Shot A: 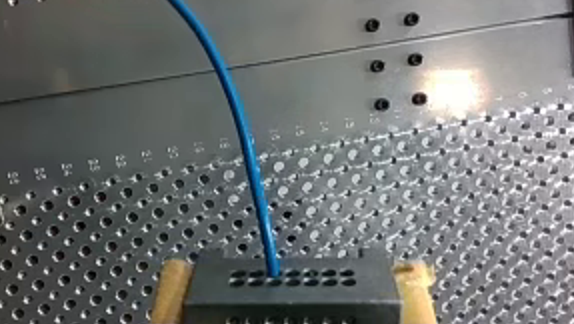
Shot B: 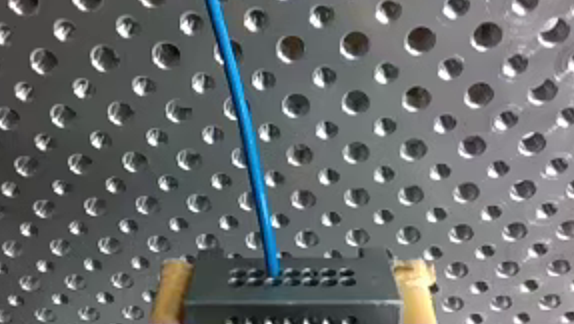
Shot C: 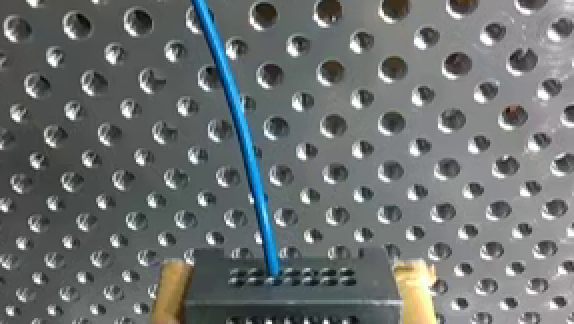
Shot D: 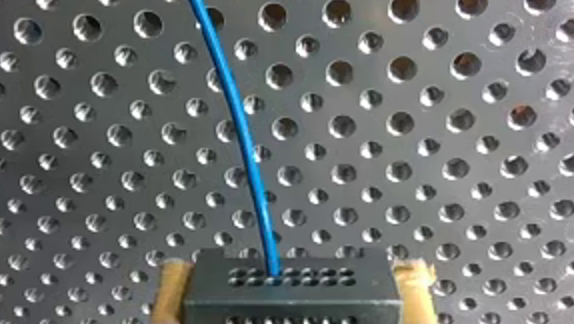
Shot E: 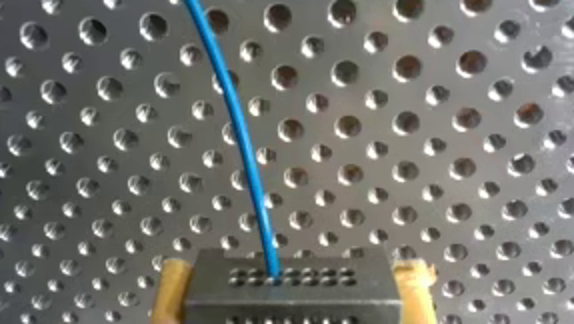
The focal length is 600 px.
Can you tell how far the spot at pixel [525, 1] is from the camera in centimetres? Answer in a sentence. From where the picture was taken, the spot at pixel [525, 1] is about 18.4 cm away.
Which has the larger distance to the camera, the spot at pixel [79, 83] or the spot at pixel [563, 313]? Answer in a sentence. As for the spot at pixel [79, 83] and the spot at pixel [563, 313], the farther away is the spot at pixel [563, 313].
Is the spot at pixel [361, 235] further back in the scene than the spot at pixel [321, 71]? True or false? true
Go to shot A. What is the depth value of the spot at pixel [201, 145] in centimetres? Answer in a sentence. The camera is separated from the spot at pixel [201, 145] by 45.7 cm.
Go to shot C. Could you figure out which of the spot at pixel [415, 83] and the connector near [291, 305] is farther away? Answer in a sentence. Of the spot at pixel [415, 83] and the connector near [291, 305], the more remote from the camera is the spot at pixel [415, 83].
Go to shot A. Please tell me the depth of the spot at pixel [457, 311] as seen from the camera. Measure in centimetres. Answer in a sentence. The camera is separated from the spot at pixel [457, 311] by 49.0 cm.
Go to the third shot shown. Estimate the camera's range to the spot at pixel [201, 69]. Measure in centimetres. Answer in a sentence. In camera coordinates, the spot at pixel [201, 69] has a depth of 20.2 cm.
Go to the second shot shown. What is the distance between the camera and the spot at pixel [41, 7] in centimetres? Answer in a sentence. The depth of the spot at pixel [41, 7] is 18.8 cm.
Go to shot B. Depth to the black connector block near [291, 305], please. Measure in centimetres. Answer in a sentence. The camera is separated from the black connector block near [291, 305] by 10.4 cm.
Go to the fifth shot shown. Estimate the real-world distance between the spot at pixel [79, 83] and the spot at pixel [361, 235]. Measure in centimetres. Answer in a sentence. The segment joining the spot at pixel [79, 83] and the spot at pixel [361, 235] has a length of 11.8 cm.
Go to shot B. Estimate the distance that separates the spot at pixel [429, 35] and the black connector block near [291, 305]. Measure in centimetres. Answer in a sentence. The Euclidean distance from the spot at pixel [429, 35] to the black connector block near [291, 305] measures 11.7 cm.
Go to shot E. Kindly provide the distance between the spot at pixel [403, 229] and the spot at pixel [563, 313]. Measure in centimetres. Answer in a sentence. As the crow flies, the spot at pixel [403, 229] to the spot at pixel [563, 313] is 8.3 cm.
